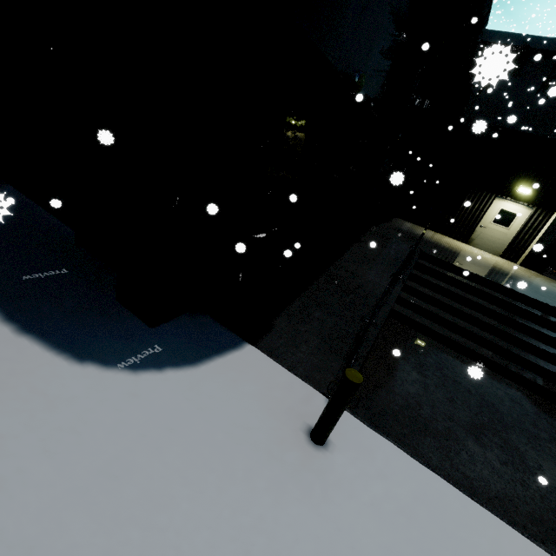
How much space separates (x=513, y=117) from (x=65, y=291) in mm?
8872

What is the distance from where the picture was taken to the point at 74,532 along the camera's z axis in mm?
2229

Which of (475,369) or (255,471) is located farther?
(255,471)

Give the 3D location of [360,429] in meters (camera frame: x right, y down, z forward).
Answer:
(1.18, 2.16, 3.96)

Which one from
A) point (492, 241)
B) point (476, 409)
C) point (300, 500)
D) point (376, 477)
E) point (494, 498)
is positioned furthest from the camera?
point (492, 241)

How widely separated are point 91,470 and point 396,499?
129 inches

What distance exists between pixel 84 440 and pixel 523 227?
665 inches

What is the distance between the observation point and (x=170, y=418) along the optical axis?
3271mm

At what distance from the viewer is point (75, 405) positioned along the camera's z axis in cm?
309

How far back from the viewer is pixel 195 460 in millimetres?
2971

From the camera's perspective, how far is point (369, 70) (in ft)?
25.5

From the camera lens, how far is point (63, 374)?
3340 millimetres

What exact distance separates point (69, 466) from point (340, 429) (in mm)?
3100

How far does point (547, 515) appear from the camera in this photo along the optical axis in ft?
12.2

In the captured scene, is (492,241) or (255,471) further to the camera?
(492,241)

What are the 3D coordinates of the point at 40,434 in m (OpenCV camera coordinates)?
(-2.35, 1.55, 2.75)

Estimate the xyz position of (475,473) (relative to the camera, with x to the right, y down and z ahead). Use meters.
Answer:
(2.82, 2.79, 3.96)

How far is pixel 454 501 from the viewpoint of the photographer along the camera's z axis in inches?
135

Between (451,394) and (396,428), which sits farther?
(451,394)

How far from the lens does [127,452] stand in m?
2.84

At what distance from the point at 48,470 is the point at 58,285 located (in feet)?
10.3

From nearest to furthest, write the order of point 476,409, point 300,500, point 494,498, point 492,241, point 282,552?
point 282,552
point 300,500
point 494,498
point 476,409
point 492,241

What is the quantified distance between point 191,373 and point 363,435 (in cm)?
256
